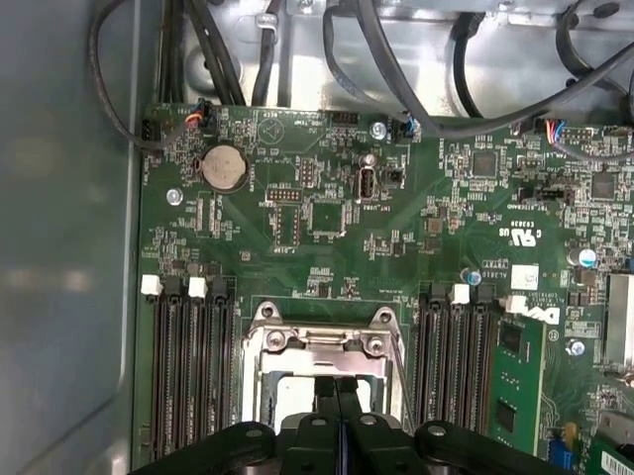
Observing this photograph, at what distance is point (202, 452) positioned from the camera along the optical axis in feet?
0.312

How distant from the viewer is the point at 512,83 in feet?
0.655

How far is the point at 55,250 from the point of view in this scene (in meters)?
0.130

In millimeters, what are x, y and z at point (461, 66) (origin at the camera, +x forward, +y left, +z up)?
(189, -71, 85)

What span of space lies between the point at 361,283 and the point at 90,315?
11.5 centimetres

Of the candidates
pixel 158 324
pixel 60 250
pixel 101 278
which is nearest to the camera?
pixel 60 250

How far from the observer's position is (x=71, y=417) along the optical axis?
0.467ft

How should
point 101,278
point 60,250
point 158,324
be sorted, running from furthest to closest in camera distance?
point 158,324
point 101,278
point 60,250

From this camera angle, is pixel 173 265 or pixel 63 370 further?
pixel 173 265

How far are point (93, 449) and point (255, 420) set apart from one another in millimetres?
67

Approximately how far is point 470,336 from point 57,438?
0.562 feet

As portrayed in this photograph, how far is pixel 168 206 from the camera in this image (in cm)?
18.5

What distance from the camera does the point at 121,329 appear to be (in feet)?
0.584

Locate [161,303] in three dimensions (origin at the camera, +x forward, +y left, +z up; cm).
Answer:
(18.1, 7.0, -2.8)

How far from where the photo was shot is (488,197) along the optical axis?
0.187 meters

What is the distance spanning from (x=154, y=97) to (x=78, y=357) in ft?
0.406

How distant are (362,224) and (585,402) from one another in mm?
139

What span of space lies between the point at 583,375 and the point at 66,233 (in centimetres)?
23.3

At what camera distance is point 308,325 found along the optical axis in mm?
183

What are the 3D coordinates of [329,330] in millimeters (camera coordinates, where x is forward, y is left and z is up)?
(181, -7, -41)

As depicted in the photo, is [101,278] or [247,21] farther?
[247,21]

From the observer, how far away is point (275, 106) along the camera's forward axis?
0.200 m

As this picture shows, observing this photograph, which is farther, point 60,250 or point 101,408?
point 101,408
